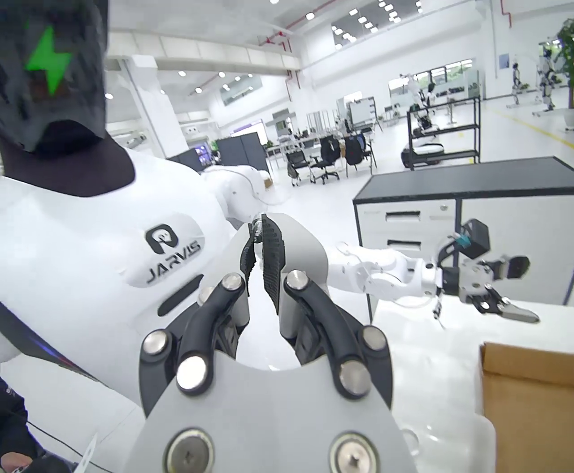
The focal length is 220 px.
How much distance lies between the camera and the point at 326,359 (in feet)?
0.208

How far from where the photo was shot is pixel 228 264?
9.8cm

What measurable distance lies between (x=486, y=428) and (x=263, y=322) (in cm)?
154.7

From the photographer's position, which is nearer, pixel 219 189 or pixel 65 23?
pixel 65 23

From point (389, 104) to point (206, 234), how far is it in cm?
627.0

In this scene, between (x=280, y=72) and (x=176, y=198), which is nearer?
(x=176, y=198)

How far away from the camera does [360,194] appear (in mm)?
901

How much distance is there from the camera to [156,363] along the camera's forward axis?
0.064 m

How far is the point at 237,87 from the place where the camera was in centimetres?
593.0

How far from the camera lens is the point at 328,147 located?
3.309m

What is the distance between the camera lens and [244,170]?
419 mm

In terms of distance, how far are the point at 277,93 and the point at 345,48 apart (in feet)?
6.833

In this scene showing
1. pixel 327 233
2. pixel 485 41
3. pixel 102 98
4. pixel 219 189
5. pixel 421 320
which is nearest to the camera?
pixel 102 98

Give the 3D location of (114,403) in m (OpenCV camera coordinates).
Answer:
(-1.036, 1.133, 1.320)

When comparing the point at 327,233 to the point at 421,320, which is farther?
the point at 327,233

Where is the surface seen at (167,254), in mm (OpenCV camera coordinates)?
(-120, 28, 240)

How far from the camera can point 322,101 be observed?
592.6cm

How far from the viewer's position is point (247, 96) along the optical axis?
236.30 inches

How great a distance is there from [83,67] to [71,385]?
7.740 feet

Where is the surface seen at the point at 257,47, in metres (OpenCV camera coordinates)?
(-0.464, -4.767, 5.470)

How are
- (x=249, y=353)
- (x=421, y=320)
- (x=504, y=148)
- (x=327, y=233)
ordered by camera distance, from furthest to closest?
1. (x=504, y=148)
2. (x=327, y=233)
3. (x=421, y=320)
4. (x=249, y=353)

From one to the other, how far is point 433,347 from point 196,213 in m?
0.616

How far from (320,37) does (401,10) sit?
6.522 ft
